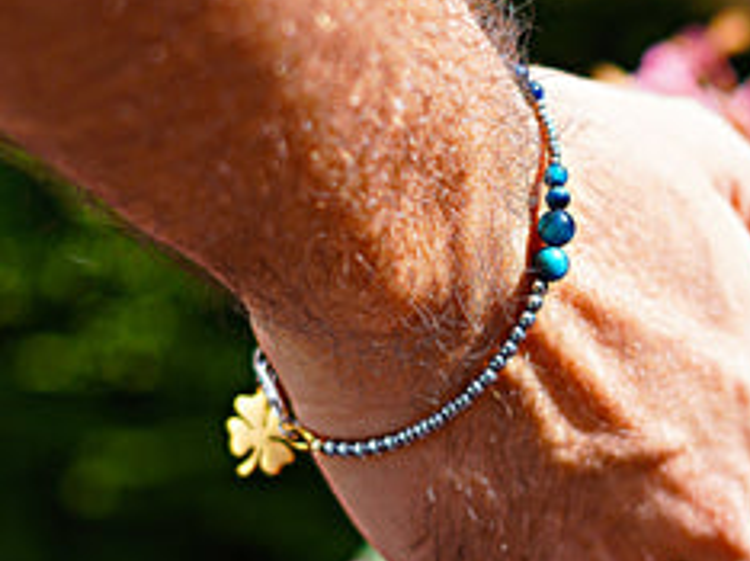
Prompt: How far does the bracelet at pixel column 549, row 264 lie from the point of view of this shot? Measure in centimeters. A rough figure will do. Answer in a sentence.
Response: The bracelet at pixel column 549, row 264 has a depth from the camera of 37 cm.

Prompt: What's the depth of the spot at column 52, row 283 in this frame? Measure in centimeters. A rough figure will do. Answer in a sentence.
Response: In this image, the depth of the spot at column 52, row 283 is roughly 87 cm.

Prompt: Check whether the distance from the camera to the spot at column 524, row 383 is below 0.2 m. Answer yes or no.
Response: no

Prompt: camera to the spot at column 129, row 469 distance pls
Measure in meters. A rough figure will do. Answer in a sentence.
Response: Relative to the camera, the spot at column 129, row 469 sits at a depth of 0.83 m.

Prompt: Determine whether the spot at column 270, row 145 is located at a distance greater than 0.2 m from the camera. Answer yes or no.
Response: yes

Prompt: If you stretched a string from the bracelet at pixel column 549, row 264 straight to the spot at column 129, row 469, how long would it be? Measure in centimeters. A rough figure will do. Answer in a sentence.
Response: The bracelet at pixel column 549, row 264 and the spot at column 129, row 469 are 49 cm apart.

